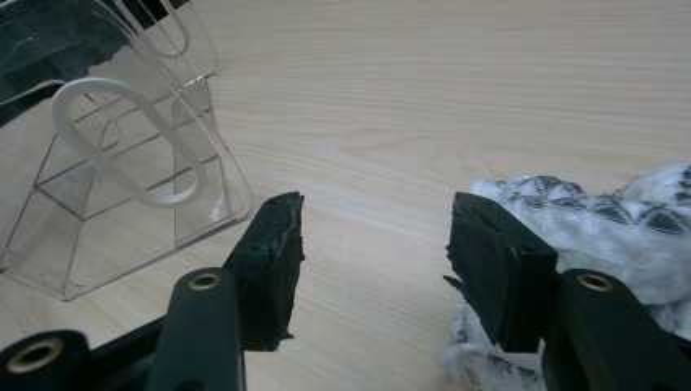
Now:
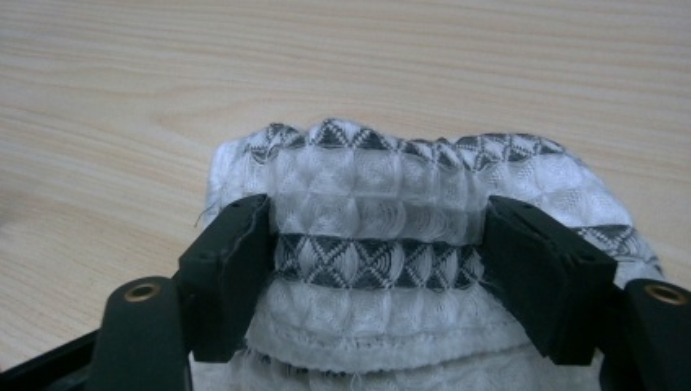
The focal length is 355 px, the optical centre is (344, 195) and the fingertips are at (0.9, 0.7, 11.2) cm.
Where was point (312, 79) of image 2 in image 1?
[458, 122]
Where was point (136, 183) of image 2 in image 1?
[338, 190]
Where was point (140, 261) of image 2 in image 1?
[350, 239]
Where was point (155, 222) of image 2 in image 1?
[356, 215]
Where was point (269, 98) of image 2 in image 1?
[427, 136]
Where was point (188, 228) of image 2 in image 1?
[379, 219]
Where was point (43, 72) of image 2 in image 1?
[263, 122]
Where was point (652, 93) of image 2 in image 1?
out of view
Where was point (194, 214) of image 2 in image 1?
[384, 210]
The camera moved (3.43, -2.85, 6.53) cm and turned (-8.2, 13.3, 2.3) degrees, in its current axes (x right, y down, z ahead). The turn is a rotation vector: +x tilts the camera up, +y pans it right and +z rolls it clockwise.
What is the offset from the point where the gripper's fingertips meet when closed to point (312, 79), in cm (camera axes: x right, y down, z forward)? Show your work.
Same point in image 1: (458, 122)
Lens distortion: small
Without the rotation = (458, 122) rotated by (8.2, -13.3, -2.3) degrees = (371, 69)
Parallax in x = 371 - 312 = 59 px
Pixels from centre = 371 - 344 = 27 px
Depth = (focal length * move right - pixels from centre * move ahead) / parallax = (355 * 3.43 - 27 * 6.53) / 59 = (1217.65 - 176.31) / 59 = 1041.34 / 59 = 17.6 cm
Right of the camera = (x - centre x) * depth / focal length = (312 - 344) * 17.6 / 355 = -1.6 cm
Down from the camera = (y - centre y) * depth / focal length = (79 - 195) * 17.6 / 355 = -5.8 cm
From the fingertips = (right, down, depth) - fingertips = (-1.6, -5.8, 17.6) - (0.9, 0.7, 11.2) = (-2.5, -6.5, 6.4) cm
Between the fingers? no
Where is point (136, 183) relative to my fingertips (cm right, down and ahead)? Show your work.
Same point in image 1: (338, 190)
Lens distortion: small
Without the rotation = (338, 190) rotated by (8.2, -13.3, -2.3) degrees = (252, 139)
Parallax in x = 252 - 136 = 116 px
Pixels from centre = 252 - 344 = -92 px
Depth = (focal length * move right - pixels from centre * move ahead) / parallax = (355 * 3.43 - (-92) * 6.53) / 116 = (1217.65 - (-600.76)) / 116 = 1818.41 / 116 = 15.7 cm
Right of the camera = (x - centre x) * depth / focal length = (136 - 344) * 15.7 / 355 = -9.2 cm
Down from the camera = (y - centre y) * depth / focal length = (183 - 195) * 15.7 / 355 = -0.5 cm
From the fingertips = (right, down, depth) - fingertips = (-9.2, -0.5, 15.7) - (0.9, 0.7, 11.2) = (-10.1, -1.2, 4.5) cm
Between the fingers? no
